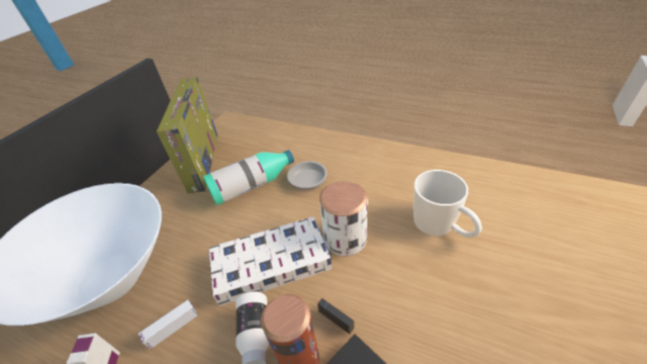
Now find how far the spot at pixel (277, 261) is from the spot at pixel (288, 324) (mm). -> 184 millimeters
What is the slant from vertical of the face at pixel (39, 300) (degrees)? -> 37°
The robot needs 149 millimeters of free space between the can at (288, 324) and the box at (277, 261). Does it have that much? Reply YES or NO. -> NO
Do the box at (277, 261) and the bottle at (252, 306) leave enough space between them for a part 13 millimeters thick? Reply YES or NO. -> YES
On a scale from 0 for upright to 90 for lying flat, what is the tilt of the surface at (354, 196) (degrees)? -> 90°
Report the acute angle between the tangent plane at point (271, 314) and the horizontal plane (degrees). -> 0°
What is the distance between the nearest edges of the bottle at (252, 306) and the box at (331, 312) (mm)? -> 72 millimeters
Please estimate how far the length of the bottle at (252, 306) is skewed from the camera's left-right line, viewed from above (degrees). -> 79°
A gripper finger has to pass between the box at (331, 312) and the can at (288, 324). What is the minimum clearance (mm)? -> 41 millimeters
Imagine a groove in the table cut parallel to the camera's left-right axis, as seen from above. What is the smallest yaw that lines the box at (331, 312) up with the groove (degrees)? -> 38°
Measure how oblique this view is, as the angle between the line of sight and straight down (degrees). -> 47°
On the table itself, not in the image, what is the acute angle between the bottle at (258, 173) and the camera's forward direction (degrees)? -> 62°
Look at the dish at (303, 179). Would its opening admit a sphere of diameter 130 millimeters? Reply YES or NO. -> NO
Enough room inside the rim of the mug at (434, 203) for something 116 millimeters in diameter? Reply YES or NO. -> NO
